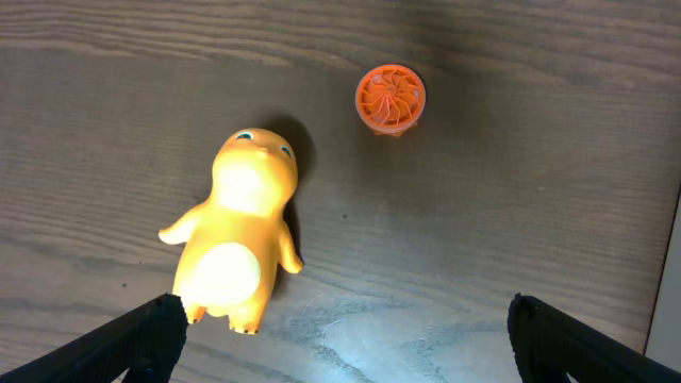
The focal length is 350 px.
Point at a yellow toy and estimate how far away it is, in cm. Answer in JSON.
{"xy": [232, 229], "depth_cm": 22.6}
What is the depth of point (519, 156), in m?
0.259
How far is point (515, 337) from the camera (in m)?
0.091
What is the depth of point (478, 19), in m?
0.275
